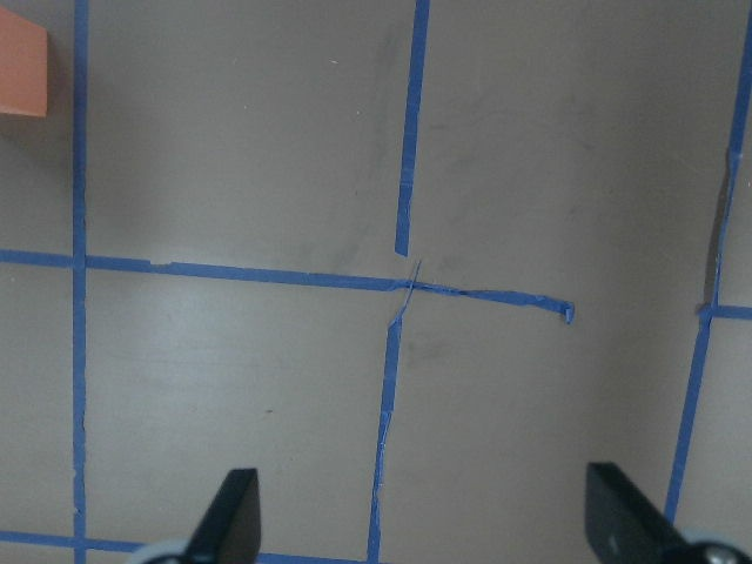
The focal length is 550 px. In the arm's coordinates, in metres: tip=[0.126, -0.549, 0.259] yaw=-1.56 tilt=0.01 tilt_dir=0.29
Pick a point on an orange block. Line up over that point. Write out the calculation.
Orange block: pixel (21, 38)
Where the gripper would land: (398, 326)
Gap right in the image ≈ -0.252 m
Gap up in the image ≈ 0.212 m
Image right, in the arm's axes = (cos(yaw), sin(yaw)) = (cos(-1.56), sin(-1.56)) = (0.011, -1.000)
Image up, in the arm's axes = (-sin(yaw), cos(yaw)) = (1.000, 0.011)
Move = gap right · image right + gap up · image up = -0.252 · (0.011, -1.000) + 0.212 · (1.000, 0.011) = (0.209, 0.254) m
New position = tip + move = (0.126, -0.549) + (0.209, 0.254) = (0.335, -0.295) m
Distance to move = √(0.209² + 0.254²) = 0.329 m
Lined up before moving (within 0.02 m)? 0.329 ≥ 0.02, so no
